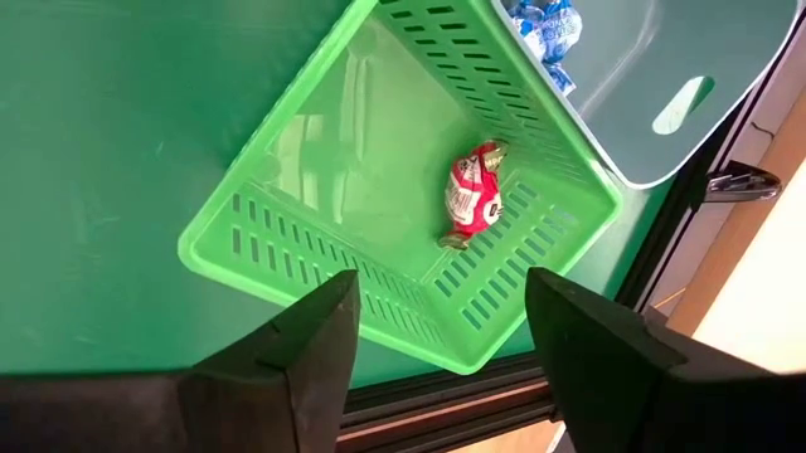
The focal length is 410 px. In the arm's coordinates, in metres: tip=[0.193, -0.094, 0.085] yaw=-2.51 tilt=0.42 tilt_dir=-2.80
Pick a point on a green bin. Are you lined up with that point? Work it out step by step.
Green bin: at (418, 83)
Spot straight below the gripper: (346, 180)
Error right in the image ≈ 0.035 m
Error up in the image ≈ 0.039 m
Image right, in the arm's axes = (cos(yaw), sin(yaw)) = (cos(-2.51), sin(-2.51)) = (-0.807, -0.590)
Image up, in the arm's axes = (-sin(yaw), cos(yaw)) = (0.590, -0.807)
Move = error right · image right + error up · image up = 0.035 · (-0.807, -0.590) + 0.039 · (0.590, -0.807) = (-0.005, -0.052) m
Goal = tip + move = (0.193, -0.094) + (-0.005, -0.052) = (0.188, -0.146) m
Length of the move = √((-0.005)² + (-0.052)²) = 0.052 m
Lined up (within 0.02 m)? 0.052 ≥ 0.02, so no
